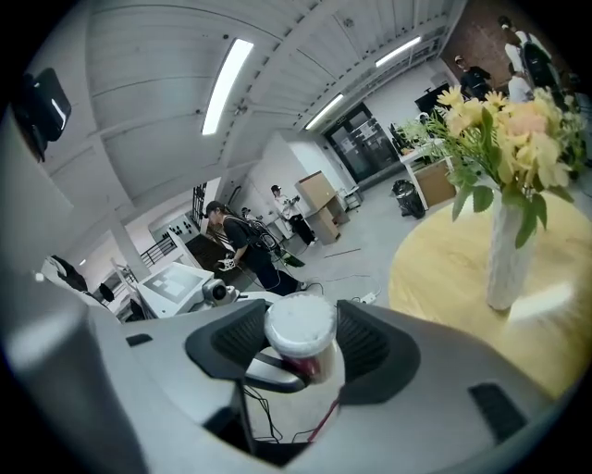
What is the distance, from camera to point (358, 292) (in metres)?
1.293

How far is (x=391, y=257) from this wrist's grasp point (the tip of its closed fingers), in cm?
162.9

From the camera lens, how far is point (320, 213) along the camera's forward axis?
255.2cm

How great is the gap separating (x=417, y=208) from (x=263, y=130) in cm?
346.9

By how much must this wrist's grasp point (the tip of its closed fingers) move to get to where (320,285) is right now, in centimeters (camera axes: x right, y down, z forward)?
(26.7, 63.3, 169.4)

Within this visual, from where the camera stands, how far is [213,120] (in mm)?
1241

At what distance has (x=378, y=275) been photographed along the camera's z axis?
129.6 cm

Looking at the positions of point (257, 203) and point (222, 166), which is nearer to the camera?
point (222, 166)

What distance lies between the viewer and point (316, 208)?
7.929ft

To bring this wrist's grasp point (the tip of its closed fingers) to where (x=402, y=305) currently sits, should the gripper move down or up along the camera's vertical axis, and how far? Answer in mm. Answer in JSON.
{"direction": "down", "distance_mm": 109}

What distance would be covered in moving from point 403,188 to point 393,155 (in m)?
3.352

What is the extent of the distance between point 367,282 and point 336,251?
1.054m

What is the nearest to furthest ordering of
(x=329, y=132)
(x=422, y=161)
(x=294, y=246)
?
(x=422, y=161) → (x=294, y=246) → (x=329, y=132)

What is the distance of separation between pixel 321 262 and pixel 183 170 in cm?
319.7

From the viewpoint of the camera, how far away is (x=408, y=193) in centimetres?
161.4

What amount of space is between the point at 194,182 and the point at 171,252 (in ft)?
15.889

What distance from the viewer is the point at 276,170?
12.094 ft

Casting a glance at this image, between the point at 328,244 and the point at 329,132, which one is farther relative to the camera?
the point at 329,132

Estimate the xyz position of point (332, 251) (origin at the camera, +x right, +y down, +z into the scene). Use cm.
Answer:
(55.9, 29.9, 243.8)

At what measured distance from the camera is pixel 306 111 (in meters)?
2.996

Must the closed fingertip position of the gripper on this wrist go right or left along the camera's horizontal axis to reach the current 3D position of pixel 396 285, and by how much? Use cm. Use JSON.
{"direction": "right", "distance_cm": 25.7}

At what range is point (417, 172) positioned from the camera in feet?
4.682

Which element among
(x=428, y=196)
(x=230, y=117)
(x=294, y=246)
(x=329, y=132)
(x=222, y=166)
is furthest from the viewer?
(x=329, y=132)

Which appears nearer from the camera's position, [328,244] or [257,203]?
[328,244]

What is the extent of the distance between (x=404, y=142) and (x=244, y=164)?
3.573m

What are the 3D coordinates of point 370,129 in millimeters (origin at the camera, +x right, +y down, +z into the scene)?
(2331, -3553, 3749)

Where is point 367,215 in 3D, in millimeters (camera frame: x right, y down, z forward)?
(1390, -405, 2739)
